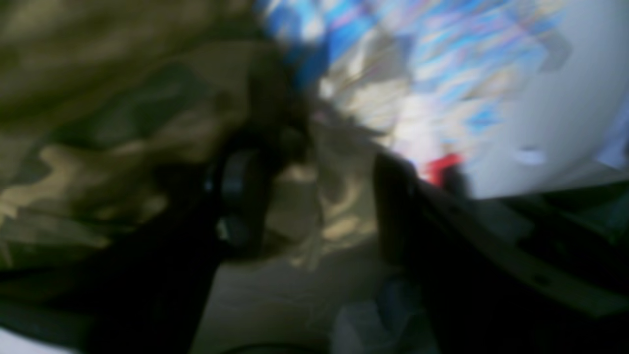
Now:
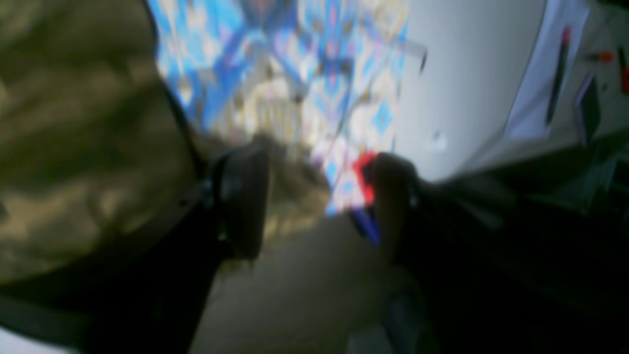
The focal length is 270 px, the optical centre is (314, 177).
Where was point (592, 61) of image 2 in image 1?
out of view
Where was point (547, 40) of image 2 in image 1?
out of view
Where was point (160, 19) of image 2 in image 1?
out of view
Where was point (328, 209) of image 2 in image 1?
hidden
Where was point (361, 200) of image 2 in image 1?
hidden
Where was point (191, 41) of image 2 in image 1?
out of view
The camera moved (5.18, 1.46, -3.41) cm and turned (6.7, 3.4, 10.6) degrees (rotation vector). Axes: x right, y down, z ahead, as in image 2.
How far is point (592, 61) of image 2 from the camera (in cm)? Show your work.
Same point in image 1: out of view, so can't triangulate
Depth ≈ 45.6 cm
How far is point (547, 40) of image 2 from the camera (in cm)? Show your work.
Same point in image 1: out of view, so can't triangulate
Depth ≈ 37.5 cm
